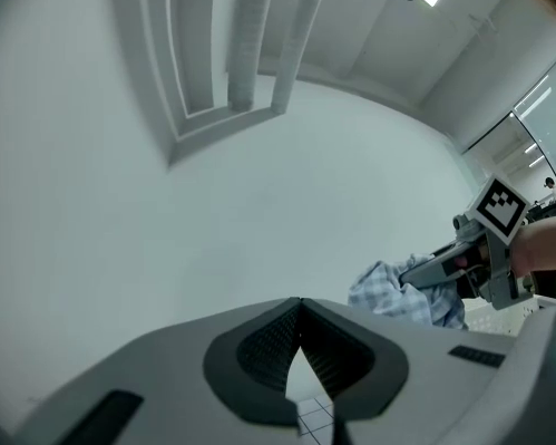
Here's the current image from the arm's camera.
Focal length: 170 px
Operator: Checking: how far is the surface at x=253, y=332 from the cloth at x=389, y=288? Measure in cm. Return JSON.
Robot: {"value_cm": 21.2}
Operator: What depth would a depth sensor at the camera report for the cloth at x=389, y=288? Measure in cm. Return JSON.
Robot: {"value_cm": 19.2}
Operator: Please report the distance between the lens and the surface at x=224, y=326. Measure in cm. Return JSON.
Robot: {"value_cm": 6.8}
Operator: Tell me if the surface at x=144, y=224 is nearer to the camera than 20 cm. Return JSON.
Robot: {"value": false}
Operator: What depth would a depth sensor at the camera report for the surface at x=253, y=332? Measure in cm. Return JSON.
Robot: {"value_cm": 6.3}
